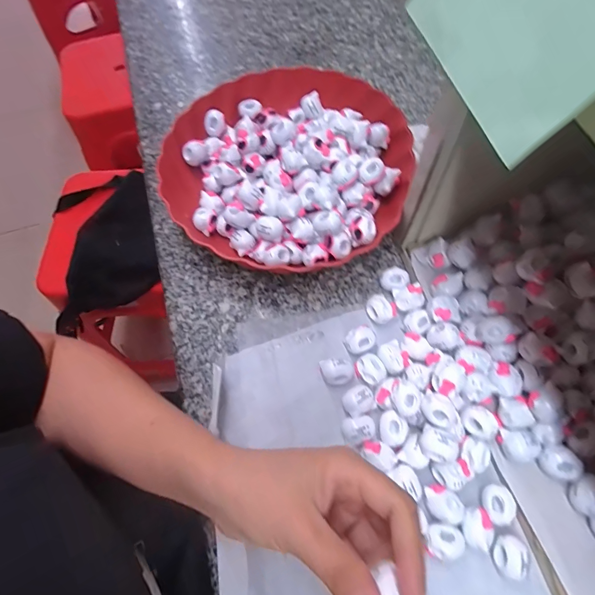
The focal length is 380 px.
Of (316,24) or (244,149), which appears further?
(316,24)

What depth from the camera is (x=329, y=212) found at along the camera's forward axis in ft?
1.08

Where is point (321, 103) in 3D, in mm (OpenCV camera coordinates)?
(28, -223, 441)

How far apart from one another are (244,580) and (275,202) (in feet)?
0.95

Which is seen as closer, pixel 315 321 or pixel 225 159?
pixel 315 321

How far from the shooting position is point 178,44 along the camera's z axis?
55.3cm

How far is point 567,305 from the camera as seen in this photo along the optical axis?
276 millimetres

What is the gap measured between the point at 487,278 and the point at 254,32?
19.70 inches

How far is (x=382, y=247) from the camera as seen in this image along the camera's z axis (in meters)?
0.38

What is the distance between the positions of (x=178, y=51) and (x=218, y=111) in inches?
8.46

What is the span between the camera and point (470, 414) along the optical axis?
279mm

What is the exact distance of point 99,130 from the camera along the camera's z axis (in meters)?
0.97

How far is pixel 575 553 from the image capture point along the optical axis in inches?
9.82

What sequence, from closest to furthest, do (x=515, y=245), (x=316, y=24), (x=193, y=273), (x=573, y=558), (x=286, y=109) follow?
(x=573, y=558) → (x=515, y=245) → (x=193, y=273) → (x=286, y=109) → (x=316, y=24)

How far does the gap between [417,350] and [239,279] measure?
17.4cm

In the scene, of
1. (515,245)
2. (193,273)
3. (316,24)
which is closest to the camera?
(515,245)

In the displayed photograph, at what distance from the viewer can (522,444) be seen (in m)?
0.26

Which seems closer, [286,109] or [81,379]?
[81,379]

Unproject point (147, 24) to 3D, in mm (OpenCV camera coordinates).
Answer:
(-235, -427, 599)

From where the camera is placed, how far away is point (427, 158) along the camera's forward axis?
266mm

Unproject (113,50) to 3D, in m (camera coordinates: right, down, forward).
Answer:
(-0.500, -0.670, 1.037)

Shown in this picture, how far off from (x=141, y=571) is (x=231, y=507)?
0.10 meters

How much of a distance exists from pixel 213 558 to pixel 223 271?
0.23 meters
